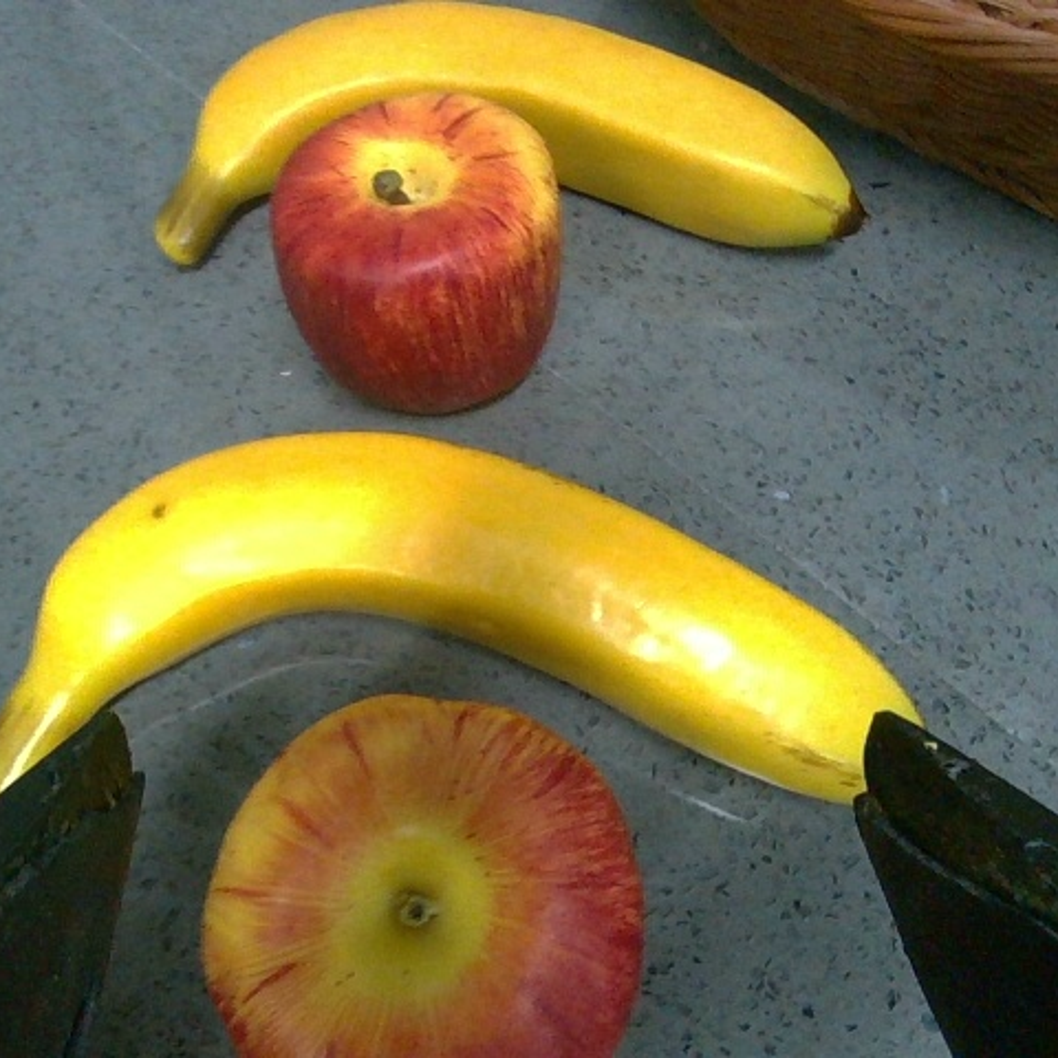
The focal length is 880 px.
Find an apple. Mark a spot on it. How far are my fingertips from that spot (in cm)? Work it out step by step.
Where the fingertips would meet: pixel (478, 727), depth: about 10.2 cm
Apple: pixel (424, 893), depth: about 12.6 cm
Ahead = object depth - fingertip depth = 12.6 - 10.2 = 2.4 cm
Right of the fingertips: about -0.6 cm
Down from the fingertips: about 2.9 cm
Straight-line distance = sqrt(ahead^2 + right^2 + down^2) = sqrt(2.4^2 + (-0.6)^2 + 2.9^2) = 3.8 cm
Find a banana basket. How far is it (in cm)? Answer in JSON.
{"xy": [990, 87], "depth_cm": 22.5}
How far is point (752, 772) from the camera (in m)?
0.174
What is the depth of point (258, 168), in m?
0.258
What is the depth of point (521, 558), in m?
0.177
